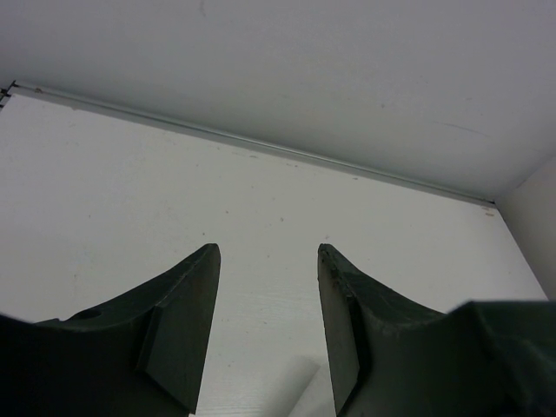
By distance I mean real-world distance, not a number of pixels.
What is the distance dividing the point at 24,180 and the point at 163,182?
0.626 feet

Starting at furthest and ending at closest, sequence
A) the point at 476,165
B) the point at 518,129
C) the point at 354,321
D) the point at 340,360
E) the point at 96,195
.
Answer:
the point at 476,165
the point at 518,129
the point at 96,195
the point at 340,360
the point at 354,321

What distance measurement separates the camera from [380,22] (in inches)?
22.96

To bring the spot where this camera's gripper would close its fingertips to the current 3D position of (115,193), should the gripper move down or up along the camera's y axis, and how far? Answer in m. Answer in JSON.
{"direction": "up", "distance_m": 0.047}

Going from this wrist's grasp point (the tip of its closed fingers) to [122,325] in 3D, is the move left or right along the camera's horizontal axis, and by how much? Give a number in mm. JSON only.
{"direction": "left", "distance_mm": 23}

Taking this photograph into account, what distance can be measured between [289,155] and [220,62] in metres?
0.240

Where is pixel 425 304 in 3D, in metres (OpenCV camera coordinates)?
(0.260, 0.164, 0.605)

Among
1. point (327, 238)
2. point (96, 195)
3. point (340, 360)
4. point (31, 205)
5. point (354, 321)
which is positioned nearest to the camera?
point (354, 321)

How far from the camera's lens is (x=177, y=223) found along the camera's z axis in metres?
0.523

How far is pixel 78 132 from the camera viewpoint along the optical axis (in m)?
0.565

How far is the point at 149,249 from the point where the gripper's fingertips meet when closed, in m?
0.378

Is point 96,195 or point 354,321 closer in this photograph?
point 354,321

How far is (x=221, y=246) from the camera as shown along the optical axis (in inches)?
20.71

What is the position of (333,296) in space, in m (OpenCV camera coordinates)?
(0.016, 0.025, 0.103)

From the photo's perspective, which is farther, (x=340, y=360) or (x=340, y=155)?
(x=340, y=155)

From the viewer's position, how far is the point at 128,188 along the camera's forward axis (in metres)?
0.531

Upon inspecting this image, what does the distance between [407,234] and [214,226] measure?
40.6cm

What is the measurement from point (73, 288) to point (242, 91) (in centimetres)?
45.6

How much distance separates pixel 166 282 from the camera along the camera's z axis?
0.099 meters

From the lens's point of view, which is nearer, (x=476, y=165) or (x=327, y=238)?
(x=327, y=238)

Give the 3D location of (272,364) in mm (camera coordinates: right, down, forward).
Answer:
(-11, 199, 446)

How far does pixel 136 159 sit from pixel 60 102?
0.192m

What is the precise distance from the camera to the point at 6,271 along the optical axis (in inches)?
15.70

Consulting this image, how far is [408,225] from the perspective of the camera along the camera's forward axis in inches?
28.45

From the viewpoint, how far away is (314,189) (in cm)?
68.5

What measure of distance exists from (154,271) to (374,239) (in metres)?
0.408

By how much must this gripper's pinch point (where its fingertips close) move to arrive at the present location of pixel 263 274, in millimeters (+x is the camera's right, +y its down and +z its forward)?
(-20, 78, 373)
